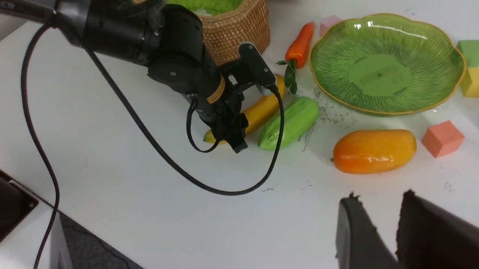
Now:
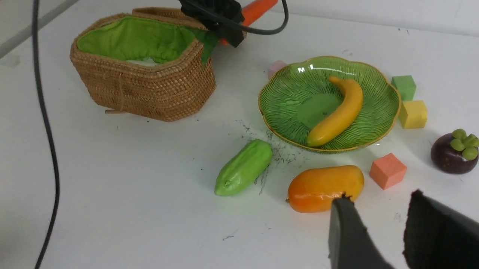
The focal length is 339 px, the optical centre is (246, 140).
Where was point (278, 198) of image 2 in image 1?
[322, 157]
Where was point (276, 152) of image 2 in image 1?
[323, 111]
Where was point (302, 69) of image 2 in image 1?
[358, 26]
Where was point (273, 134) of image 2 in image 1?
[321, 93]
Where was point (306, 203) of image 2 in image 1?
[352, 164]
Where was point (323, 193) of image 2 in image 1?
[371, 155]
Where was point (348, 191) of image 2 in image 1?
[398, 155]
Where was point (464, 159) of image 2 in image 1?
out of view
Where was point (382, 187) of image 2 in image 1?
[434, 155]
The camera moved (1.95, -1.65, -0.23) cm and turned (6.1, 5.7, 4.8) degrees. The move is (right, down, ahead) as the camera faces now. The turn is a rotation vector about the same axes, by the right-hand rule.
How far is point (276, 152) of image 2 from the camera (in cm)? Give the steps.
Same point in image 1: (323, 111)
Lens distortion: small
With the camera's turn undone = (323, 111) rotated by (-6.1, -5.7, -4.8) degrees = (287, 143)
Shift in x = 287 - 276 = 11 px
Pixels from centre = 287 - 246 = 41 px
Depth = (focal length * move right - pixels from centre * move ahead) / shift = (339 * 1.95 - 41 * (-0.23)) / 11 = (661.05 - (-9.43)) / 11 = 670.48 / 11 = 61.0 cm
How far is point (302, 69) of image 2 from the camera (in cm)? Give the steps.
Same point in image 1: (358, 26)
Lens distortion: small
With the camera's turn undone = (358, 26) rotated by (-6.1, -5.7, -4.8) degrees = (311, 60)
Shift in x = 311 - 302 = 9 px, too small to triangulate
Depth by eye: about 69.4 cm
